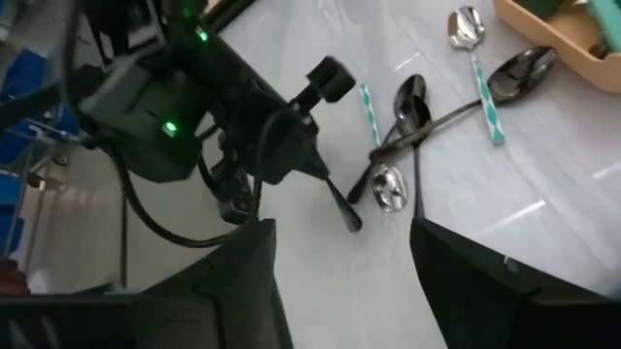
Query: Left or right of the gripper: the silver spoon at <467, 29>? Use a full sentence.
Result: To bring the tool in line with the silver spoon at <467, 29>, nudge it right.
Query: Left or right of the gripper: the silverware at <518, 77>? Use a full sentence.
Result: To bring the tool in line with the silverware at <518, 77>, nudge it right.
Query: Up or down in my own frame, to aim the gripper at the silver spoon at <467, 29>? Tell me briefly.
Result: Move the gripper up.
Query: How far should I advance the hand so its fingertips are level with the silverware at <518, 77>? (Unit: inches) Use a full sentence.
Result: In the gripper's forward direction, the gap from the tips to the silverware at <518, 77> measures 8.8 inches.
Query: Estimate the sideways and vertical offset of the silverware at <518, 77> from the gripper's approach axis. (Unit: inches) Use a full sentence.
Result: The gripper should go 7.5 inches to the right and 1.5 inches up.
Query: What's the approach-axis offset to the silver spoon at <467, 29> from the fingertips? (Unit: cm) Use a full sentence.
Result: The gripper's remaining advance to be level with the silver spoon at <467, 29> is 29.7 centimeters.
